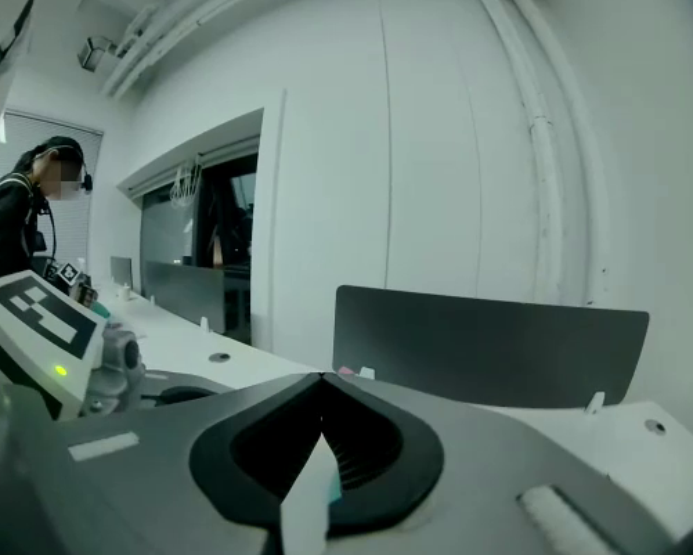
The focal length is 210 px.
Let me know the depth of the spot at pixel (x=269, y=133).
~777 mm
Does the spot at pixel (x=501, y=323) fall at a range of less than 580 mm from the camera? Write 1 for yes and 0 for no.
1
The spot at pixel (x=213, y=111) — depth?
~882 mm
What's the camera's distance to the spot at pixel (x=253, y=144)?
~989 mm
Compute the depth of the spot at pixel (x=382, y=371) in camera coordinates.
~473 mm
What distance separates the spot at pixel (x=387, y=154) from the camera?
~664 mm
